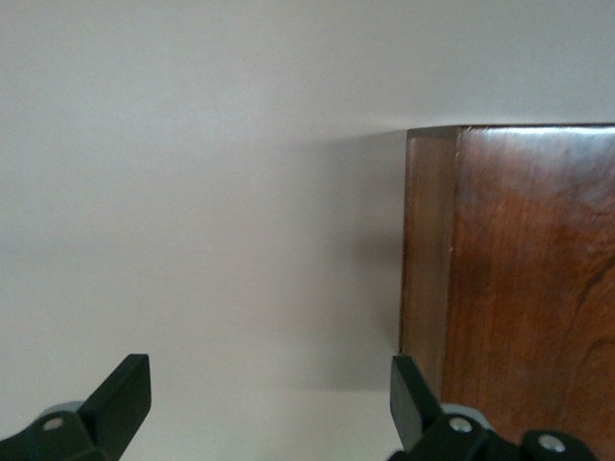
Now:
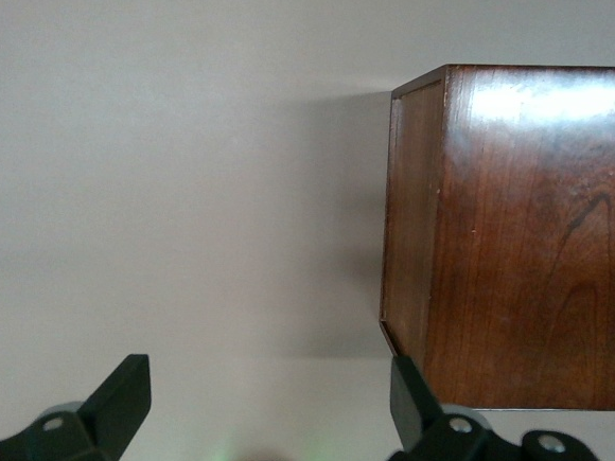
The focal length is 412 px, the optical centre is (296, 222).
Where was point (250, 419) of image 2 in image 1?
[271, 448]
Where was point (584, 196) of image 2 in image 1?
[604, 252]
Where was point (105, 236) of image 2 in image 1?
[128, 273]
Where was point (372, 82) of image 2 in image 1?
[387, 120]
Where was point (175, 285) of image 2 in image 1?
[196, 320]
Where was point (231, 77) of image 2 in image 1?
[247, 120]
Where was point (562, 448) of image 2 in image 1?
on the gripper
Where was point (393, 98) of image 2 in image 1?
[409, 137]
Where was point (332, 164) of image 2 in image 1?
[348, 202]
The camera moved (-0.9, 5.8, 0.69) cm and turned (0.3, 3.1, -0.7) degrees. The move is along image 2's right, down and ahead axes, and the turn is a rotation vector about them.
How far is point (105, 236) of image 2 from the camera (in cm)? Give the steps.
In image 1: (128, 273)
Lens distortion: small
With the camera's turn undone = (128, 273) rotated by (-0.3, -3.1, 0.7) degrees = (101, 274)
Shift in y = 274 − 236 = 38 px
Pixels from centre = 274 − 222 = 52 px
Depth = (focal length × move down − pixels from centre × move ahead) / shift = (412 × 5.8 − 52 × 0.69) / 38 = (2389.6 − 35.88) / 38 = 2353.72 / 38 = 61.9 cm
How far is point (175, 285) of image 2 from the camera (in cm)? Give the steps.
In image 1: (196, 320)
Lens distortion: small
With the camera's turn undone = (196, 320) rotated by (-0.3, -3.1, 0.7) degrees = (171, 322)
Shift in y = 322 − 285 = 37 px
Pixels from centre = 322 − 222 = 100 px
Depth = (focal length × move down − pixels from centre × move ahead) / shift = (412 × 5.8 − 100 × 0.69) / 37 = (2389.6 − 69) / 37 = 2320.6 / 37 = 62.7 cm
